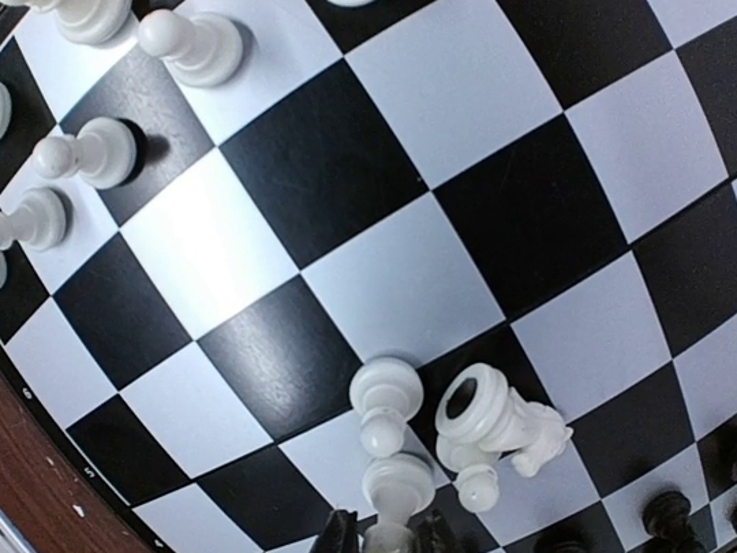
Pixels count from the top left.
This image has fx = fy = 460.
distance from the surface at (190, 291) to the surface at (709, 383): 13.1 cm
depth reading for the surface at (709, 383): 9.6 cm
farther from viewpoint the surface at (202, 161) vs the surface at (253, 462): the surface at (253, 462)
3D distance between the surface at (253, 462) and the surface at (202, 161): 7.5 cm
